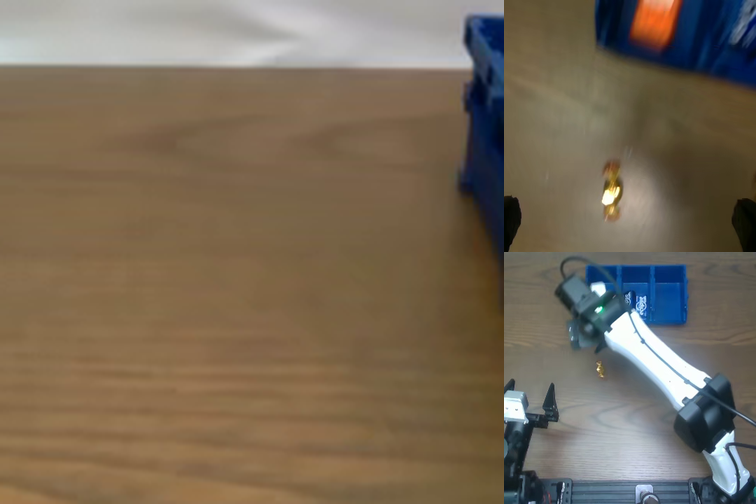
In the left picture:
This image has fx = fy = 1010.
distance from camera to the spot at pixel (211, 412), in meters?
around 0.366 m
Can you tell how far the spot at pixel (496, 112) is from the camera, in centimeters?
around 41.7 cm
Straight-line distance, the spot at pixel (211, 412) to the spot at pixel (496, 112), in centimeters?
around 17.3 cm
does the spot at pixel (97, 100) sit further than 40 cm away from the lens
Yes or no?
yes
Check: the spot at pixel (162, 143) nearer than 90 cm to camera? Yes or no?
yes
